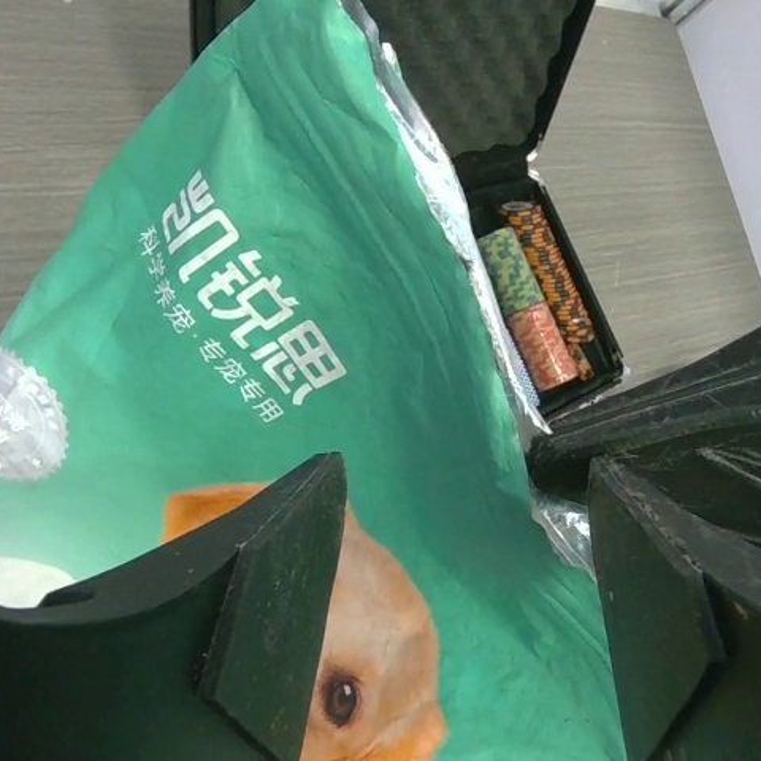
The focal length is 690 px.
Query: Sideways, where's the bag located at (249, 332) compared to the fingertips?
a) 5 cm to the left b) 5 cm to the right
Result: a
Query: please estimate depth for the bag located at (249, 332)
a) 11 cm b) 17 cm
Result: b
